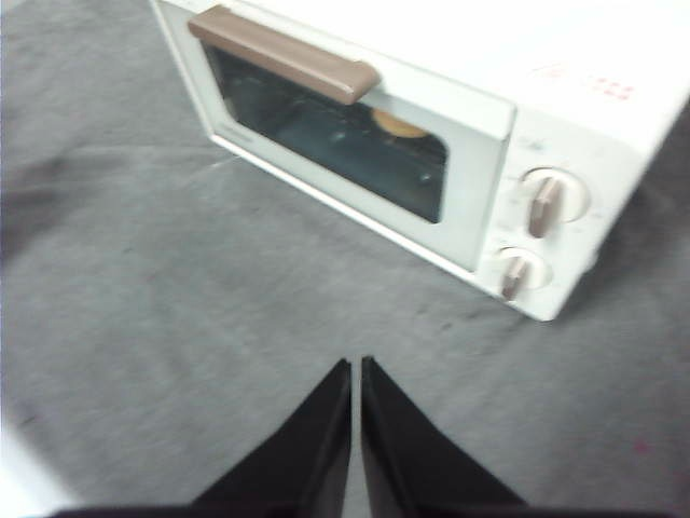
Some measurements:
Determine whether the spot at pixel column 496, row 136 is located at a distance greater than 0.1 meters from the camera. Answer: Yes.
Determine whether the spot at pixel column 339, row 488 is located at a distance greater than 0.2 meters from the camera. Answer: No.
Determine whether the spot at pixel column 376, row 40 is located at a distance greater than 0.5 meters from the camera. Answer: No.
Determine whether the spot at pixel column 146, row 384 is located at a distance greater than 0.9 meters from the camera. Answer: No.
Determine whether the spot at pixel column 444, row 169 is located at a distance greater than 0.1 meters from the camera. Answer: Yes.
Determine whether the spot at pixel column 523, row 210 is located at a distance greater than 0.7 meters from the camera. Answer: No.
